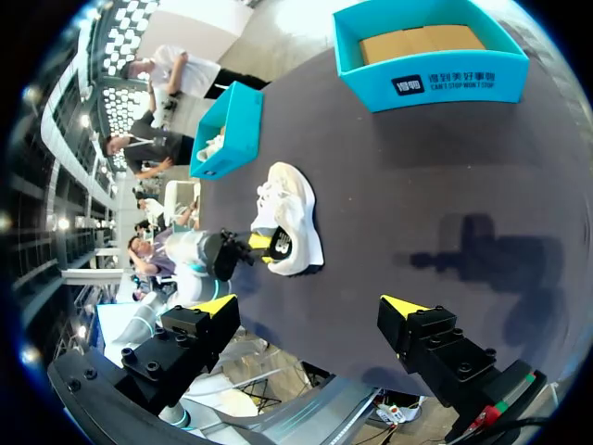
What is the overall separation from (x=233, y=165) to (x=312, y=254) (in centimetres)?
48.6

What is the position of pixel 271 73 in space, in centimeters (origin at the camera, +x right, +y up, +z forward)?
(-48.3, 198.3, 189.8)

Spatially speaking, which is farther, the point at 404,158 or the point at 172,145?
the point at 172,145

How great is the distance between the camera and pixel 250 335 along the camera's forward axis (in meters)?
2.017

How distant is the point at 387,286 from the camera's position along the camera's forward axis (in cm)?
35.3

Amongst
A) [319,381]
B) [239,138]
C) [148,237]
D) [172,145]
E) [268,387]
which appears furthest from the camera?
[148,237]

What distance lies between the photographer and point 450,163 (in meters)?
0.274

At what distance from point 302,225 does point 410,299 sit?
275 mm

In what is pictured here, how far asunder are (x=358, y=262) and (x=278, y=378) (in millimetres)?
2214

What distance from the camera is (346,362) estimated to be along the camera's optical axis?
0.400 metres

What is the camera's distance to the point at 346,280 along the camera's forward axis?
0.413 metres

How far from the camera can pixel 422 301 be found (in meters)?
0.306

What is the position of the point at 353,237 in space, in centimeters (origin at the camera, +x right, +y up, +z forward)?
(9.3, -2.1, 40.5)

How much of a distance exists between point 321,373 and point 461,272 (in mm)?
1032

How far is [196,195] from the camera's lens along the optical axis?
2071 mm

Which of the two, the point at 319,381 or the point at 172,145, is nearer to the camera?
the point at 319,381

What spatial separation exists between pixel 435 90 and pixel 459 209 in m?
0.229

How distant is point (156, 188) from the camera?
6709 millimetres

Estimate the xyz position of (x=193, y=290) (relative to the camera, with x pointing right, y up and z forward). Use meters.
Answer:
(-0.318, -0.172, 0.446)

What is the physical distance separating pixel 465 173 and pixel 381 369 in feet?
1.466

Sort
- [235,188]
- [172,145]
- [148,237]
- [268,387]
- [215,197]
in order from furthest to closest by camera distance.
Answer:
[148,237], [268,387], [172,145], [215,197], [235,188]

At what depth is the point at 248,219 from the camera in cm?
64.9

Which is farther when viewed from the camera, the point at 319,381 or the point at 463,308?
the point at 319,381
